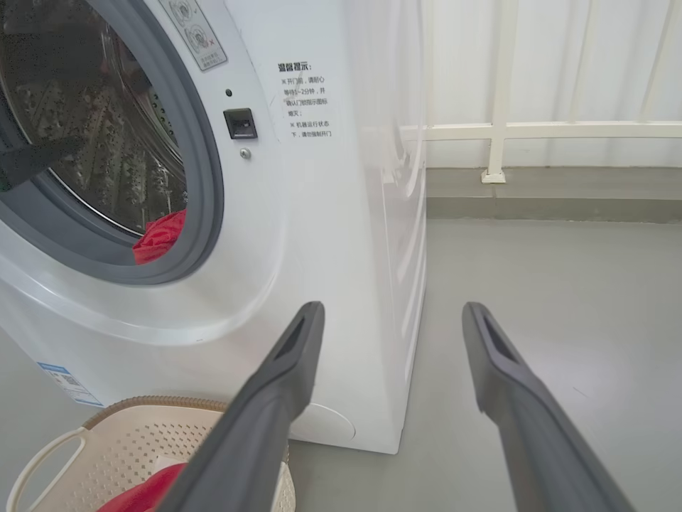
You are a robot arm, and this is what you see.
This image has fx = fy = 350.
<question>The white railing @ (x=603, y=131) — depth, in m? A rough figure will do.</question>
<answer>~0.98 m</answer>
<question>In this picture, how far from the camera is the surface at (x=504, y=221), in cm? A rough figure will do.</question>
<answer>~106 cm</answer>
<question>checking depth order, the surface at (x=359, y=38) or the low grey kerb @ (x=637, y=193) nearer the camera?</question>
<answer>The surface at (x=359, y=38)</answer>
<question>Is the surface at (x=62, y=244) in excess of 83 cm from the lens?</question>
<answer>No</answer>
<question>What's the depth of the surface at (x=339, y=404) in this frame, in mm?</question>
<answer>~425 mm</answer>
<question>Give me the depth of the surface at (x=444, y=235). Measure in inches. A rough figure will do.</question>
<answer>~41 in</answer>
